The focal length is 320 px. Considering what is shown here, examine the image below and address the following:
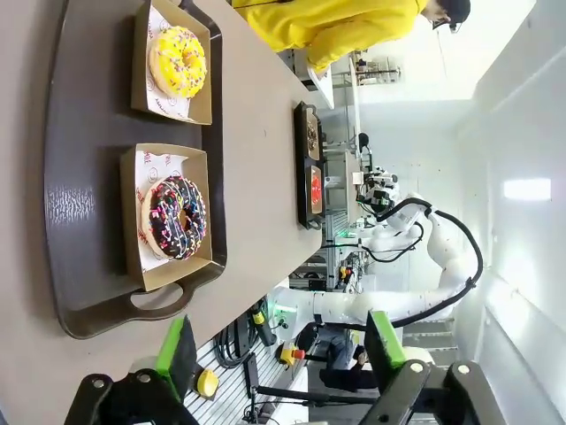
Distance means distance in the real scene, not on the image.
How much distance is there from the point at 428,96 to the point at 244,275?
14.792ft

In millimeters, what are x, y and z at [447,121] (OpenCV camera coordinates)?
(2460, -1413, 4187)

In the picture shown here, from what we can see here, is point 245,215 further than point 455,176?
No

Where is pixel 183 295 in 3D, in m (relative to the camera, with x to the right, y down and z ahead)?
(-0.118, 0.094, 0.364)

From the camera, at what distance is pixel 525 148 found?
253.8 centimetres

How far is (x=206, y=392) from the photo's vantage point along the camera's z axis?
2.067 ft

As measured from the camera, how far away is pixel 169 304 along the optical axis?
362 millimetres

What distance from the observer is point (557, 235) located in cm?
199.4

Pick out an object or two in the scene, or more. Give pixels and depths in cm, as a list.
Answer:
- yellow-iced donut (178,59): 32.5 cm

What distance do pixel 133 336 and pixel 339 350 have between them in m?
3.259

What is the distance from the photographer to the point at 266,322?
97.6 cm

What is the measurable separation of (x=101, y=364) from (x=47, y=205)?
0.538ft

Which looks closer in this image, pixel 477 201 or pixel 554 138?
pixel 554 138

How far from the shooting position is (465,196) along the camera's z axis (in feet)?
13.823

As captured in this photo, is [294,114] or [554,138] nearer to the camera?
[294,114]

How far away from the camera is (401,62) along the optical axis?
416.7cm

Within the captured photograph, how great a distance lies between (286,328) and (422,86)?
4.266m

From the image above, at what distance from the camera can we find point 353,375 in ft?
9.364
